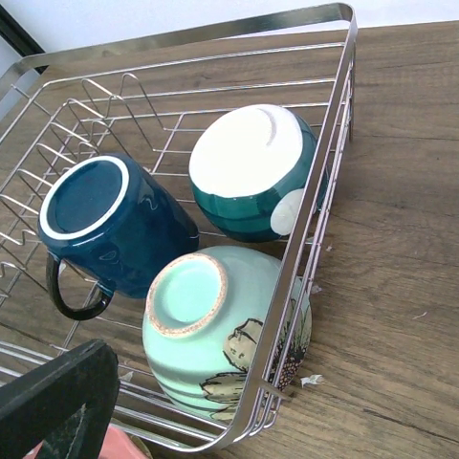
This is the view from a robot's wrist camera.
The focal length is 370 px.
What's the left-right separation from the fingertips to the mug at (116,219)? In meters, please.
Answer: left 0.114 m
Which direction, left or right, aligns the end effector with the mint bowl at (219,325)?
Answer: left
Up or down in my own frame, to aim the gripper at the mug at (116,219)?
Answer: down
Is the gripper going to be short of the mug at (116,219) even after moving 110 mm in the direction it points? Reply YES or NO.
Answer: YES
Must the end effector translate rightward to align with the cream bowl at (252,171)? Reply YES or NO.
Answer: NO
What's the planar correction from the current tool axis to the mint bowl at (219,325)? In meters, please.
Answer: left 0.040 m, down 0.067 m
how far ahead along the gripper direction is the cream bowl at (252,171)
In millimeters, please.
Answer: 184 mm
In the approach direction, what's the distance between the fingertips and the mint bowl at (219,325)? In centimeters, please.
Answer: 9.5 cm
